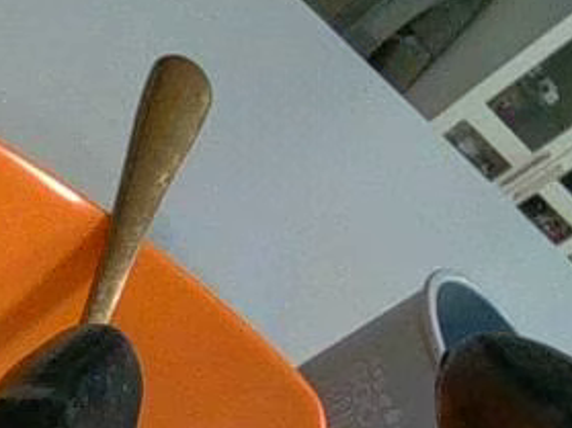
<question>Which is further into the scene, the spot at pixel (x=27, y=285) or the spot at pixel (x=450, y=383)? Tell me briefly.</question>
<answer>The spot at pixel (x=27, y=285), I'd say.</answer>
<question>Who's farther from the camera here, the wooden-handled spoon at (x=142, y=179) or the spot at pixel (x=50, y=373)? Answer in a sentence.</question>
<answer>The wooden-handled spoon at (x=142, y=179) is deeper.</answer>
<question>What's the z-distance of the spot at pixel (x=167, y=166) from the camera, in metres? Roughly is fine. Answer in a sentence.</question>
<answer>Its depth is about 0.22 m.</answer>
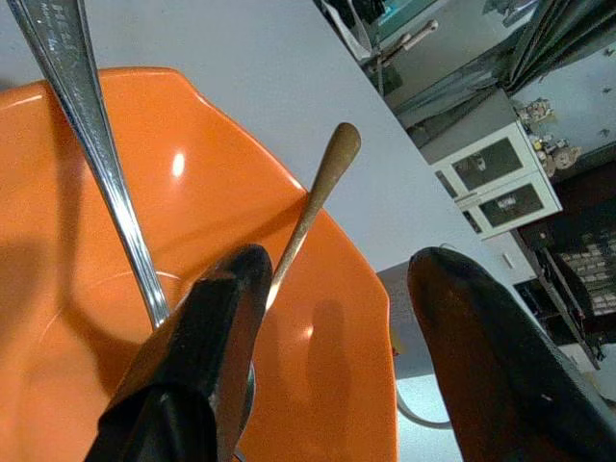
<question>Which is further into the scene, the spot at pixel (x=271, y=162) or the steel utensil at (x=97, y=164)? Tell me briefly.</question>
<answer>The spot at pixel (x=271, y=162), I'd say.</answer>
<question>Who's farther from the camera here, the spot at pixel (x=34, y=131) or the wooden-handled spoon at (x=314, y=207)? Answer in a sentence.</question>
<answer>The wooden-handled spoon at (x=314, y=207) is deeper.</answer>
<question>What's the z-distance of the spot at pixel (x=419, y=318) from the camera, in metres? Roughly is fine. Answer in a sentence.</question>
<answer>Its depth is about 0.10 m.</answer>
